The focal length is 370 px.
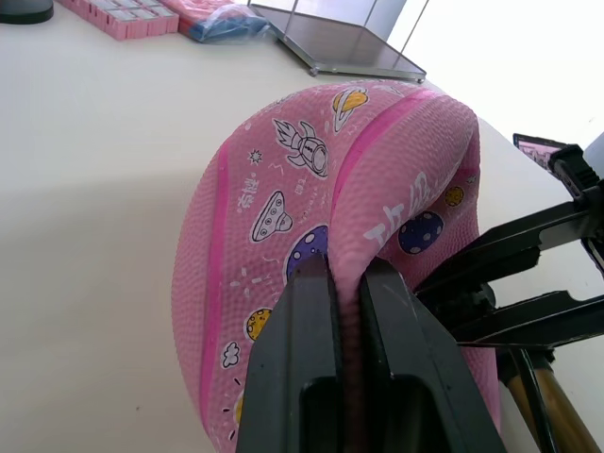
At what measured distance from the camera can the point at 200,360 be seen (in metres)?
0.115

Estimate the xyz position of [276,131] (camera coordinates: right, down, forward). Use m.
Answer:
(-0.009, -0.031, 0.127)

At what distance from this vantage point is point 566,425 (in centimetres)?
15.8

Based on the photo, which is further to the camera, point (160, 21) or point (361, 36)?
point (361, 36)

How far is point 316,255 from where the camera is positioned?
0.091m

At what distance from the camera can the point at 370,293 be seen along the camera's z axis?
71mm

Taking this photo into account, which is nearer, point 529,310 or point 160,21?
point 529,310

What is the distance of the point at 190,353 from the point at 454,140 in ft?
0.335

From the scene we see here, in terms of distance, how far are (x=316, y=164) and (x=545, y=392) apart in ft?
0.475

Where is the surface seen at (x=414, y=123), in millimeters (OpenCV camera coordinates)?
(28, -26, 96)

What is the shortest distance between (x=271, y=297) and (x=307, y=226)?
0.024 meters

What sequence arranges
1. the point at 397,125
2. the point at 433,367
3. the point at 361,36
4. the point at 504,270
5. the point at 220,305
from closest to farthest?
the point at 433,367, the point at 397,125, the point at 220,305, the point at 504,270, the point at 361,36

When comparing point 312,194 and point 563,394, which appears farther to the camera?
point 563,394

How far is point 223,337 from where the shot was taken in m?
0.114

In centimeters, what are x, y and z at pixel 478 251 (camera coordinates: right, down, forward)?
(6.9, 1.1, 14.8)

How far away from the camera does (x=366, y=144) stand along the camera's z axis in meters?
0.091

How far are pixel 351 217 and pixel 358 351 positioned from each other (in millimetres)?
27

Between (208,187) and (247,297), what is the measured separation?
0.044m

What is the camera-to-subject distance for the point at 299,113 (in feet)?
0.406

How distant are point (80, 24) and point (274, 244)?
0.395 metres

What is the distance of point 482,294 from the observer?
0.507 ft

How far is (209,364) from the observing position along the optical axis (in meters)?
0.113

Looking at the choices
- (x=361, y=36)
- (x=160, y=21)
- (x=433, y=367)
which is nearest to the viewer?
(x=433, y=367)
